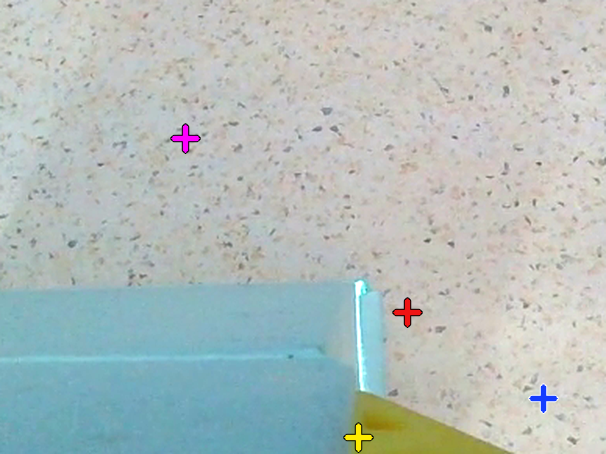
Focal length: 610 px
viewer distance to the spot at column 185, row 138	245 millimeters
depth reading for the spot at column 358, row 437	77 millimeters
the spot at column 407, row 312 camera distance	211 millimeters
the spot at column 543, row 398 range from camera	196 millimeters
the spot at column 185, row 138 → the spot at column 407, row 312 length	111 millimeters
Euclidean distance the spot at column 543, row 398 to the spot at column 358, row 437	142 millimeters
